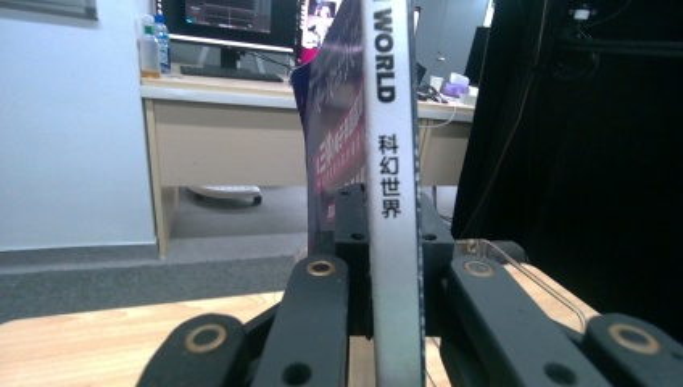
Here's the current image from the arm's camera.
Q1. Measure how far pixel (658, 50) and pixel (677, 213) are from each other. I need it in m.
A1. 0.5 metres

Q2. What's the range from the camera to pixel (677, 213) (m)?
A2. 1.1 metres

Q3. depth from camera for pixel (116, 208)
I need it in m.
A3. 1.4 metres

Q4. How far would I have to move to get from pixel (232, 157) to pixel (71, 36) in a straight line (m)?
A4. 0.6 metres

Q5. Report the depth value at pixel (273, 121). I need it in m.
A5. 1.5 metres

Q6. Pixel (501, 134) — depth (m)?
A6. 1.5 metres

